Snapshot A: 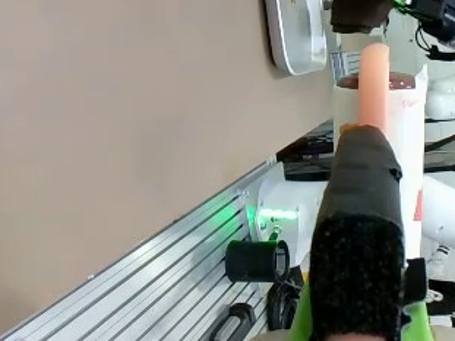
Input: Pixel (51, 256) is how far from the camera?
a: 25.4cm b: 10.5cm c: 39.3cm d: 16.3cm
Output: c
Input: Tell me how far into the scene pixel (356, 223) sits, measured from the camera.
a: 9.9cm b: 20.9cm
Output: a
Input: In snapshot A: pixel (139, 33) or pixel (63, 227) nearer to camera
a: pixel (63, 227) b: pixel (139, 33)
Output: a
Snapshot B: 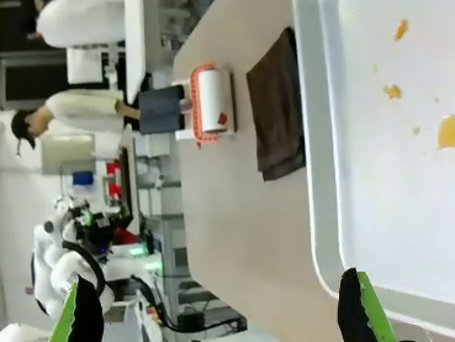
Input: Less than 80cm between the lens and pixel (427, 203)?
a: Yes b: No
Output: a
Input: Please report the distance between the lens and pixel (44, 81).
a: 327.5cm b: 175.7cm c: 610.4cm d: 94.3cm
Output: c
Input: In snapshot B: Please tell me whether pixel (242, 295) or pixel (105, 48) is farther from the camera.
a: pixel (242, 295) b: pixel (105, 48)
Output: b
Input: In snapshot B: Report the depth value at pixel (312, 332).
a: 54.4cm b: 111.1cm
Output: a
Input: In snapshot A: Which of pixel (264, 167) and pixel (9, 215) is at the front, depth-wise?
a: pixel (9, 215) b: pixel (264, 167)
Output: a
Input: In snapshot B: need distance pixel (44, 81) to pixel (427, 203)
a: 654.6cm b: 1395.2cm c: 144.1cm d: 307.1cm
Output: a
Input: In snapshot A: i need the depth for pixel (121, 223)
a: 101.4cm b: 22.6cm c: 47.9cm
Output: c
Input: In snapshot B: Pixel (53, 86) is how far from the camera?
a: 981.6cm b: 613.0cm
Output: b
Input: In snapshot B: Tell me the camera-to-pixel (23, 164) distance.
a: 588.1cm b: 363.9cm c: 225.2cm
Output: a
